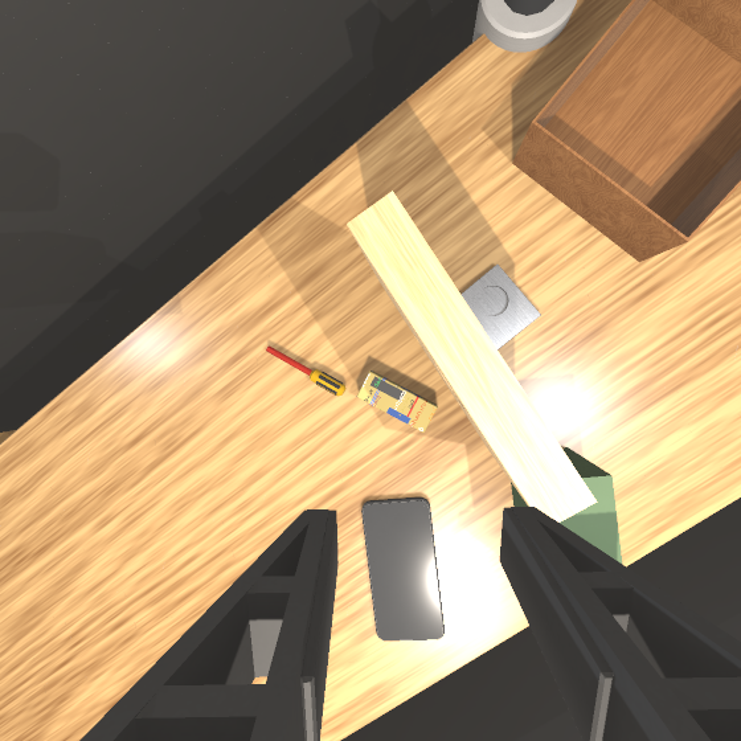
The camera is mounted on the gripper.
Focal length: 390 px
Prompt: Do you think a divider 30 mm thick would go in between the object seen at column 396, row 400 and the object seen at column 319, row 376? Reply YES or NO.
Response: NO

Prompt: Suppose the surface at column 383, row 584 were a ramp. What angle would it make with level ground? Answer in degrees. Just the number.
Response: 0

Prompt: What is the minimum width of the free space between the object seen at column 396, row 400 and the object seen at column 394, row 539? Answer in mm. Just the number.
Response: 72

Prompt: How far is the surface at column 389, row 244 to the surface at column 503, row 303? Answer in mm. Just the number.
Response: 210

